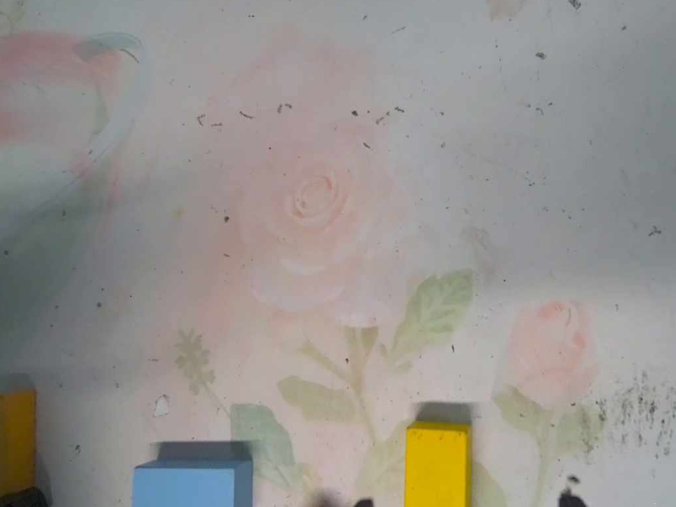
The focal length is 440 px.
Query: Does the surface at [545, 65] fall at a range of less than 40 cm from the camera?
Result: yes
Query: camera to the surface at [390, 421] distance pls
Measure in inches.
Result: 9.0 in
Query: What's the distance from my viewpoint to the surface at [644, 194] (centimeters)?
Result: 19.0 cm
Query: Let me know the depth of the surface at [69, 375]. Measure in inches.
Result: 12.6 in
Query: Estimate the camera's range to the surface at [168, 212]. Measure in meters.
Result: 0.308 m
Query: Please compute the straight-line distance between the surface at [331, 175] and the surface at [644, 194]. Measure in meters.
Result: 0.170 m
